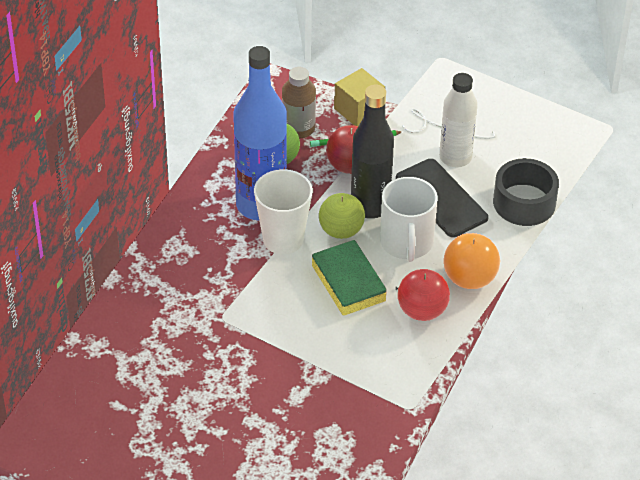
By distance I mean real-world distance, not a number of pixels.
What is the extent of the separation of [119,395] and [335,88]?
64.4 cm

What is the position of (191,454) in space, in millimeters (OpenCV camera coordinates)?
(-172, 287, 2599)

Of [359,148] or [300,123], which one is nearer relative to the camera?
[359,148]

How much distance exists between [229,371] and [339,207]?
1.001 ft

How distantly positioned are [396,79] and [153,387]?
5.917ft

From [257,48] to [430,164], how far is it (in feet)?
1.299

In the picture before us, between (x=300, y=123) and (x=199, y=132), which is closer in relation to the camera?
(x=300, y=123)

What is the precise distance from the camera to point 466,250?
2.754 m

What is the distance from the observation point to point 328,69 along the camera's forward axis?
4.359 m

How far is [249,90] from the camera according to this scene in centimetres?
273.4

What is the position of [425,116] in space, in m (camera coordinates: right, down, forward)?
(0.165, -0.194, 3.042)

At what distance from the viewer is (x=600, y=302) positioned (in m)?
3.906

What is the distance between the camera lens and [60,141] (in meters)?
2.981

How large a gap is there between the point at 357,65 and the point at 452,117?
1.495 meters

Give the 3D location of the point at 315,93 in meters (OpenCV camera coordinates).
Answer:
(-0.007, -0.224, 2.963)

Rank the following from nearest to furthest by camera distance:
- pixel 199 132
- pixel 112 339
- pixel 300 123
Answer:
pixel 112 339, pixel 300 123, pixel 199 132

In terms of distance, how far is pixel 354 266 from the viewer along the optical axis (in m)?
2.793

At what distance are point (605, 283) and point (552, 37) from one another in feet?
2.452

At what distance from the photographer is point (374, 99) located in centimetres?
273.3

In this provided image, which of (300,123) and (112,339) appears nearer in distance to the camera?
(112,339)

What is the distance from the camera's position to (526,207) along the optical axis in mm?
2858

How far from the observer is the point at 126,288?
2795 millimetres

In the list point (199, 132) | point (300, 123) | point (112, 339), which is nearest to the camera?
point (112, 339)
